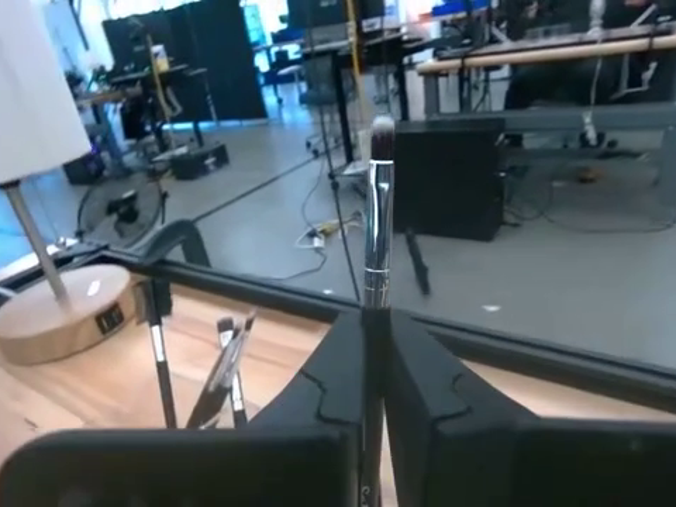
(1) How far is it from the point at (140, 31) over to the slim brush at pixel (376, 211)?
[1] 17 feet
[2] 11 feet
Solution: 1
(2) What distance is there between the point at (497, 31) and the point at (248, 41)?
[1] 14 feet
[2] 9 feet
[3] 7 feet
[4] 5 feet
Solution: 2
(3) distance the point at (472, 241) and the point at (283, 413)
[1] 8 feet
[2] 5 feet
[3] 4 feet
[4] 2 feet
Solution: 1
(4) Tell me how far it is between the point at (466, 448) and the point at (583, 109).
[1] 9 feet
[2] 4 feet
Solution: 1
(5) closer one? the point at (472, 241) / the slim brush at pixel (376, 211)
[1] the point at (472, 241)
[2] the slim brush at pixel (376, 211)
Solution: 2
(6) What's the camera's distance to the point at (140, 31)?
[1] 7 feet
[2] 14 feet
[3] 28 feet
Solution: 2
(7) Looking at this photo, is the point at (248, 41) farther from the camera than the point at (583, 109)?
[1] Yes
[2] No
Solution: 1
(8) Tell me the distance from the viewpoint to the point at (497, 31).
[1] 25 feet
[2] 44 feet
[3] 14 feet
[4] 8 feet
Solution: 4
